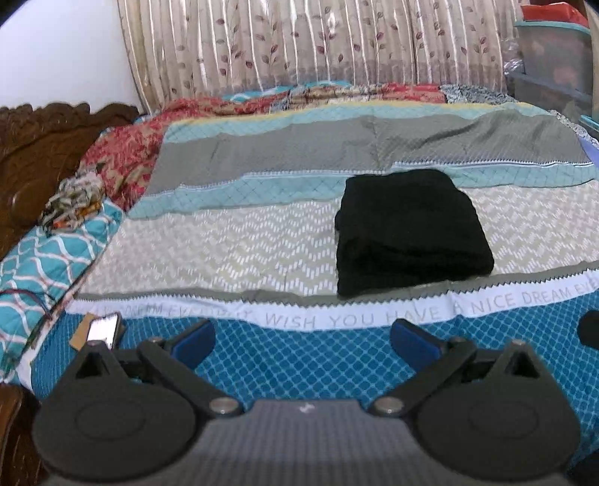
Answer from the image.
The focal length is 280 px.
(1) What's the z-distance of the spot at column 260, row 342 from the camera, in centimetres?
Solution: ~30.8 centimetres
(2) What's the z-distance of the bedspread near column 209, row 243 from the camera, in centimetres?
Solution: ~50.2 centimetres
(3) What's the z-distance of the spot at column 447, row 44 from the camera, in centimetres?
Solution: ~90.2 centimetres
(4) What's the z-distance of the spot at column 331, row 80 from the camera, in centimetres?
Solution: ~112.1 centimetres
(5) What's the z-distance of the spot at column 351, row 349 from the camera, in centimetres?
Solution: ~28.4 centimetres
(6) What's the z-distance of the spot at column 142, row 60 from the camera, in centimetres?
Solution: ~101.0 centimetres
